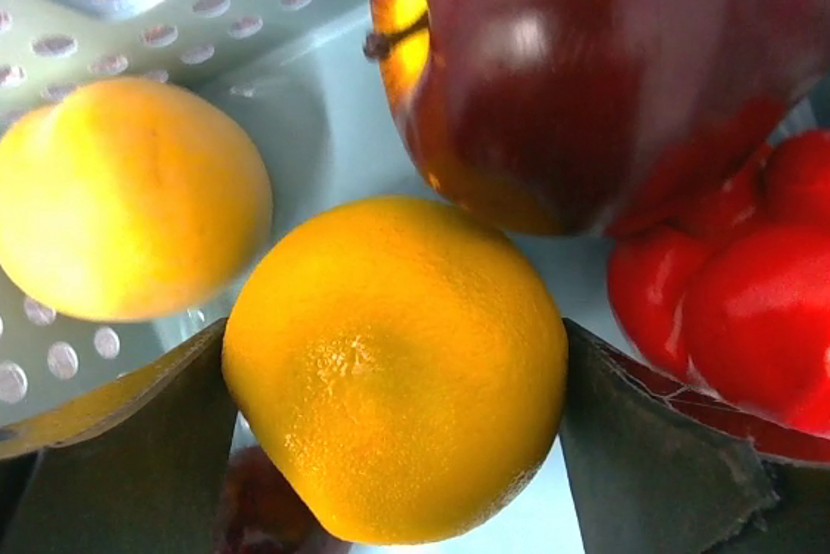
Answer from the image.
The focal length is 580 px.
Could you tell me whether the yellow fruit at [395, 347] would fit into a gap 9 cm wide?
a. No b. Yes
b
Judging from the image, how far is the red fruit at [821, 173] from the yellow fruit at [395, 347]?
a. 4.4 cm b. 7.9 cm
b
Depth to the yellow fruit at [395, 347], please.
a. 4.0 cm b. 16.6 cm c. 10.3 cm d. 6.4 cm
c
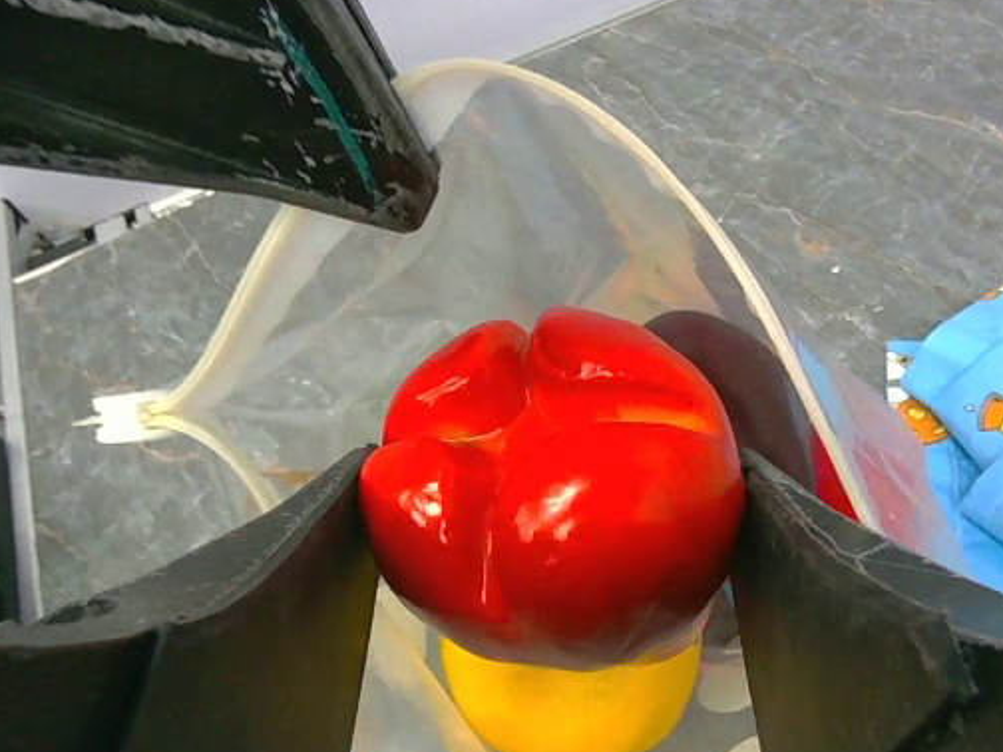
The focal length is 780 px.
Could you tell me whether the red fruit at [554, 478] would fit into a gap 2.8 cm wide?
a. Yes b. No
b
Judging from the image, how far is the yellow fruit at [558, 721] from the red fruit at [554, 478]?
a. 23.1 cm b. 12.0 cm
b
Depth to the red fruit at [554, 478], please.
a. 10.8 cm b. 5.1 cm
a
